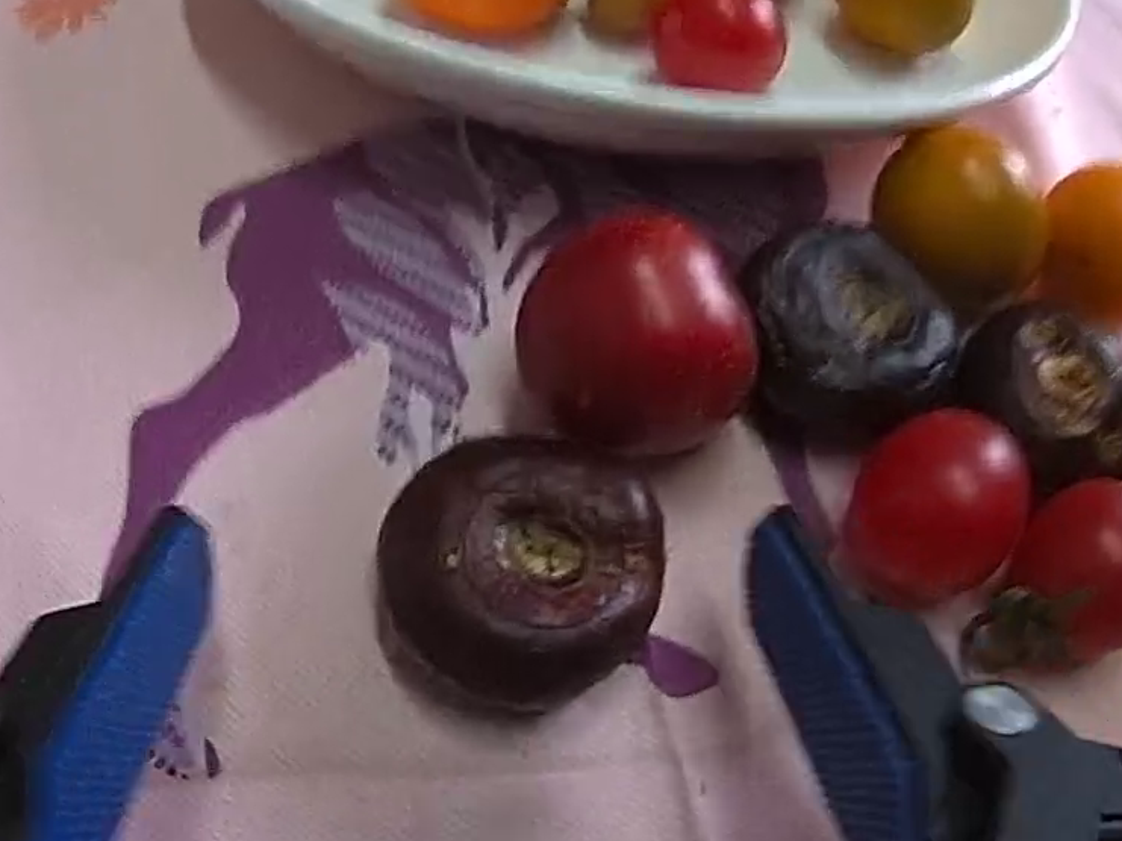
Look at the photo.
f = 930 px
Can you tell me if the red plum is too wide for a gripper that opens to 2cm? True or false?
true
With respect to the picture, does the dark mangosteen head down or up to reach the red plum?
up
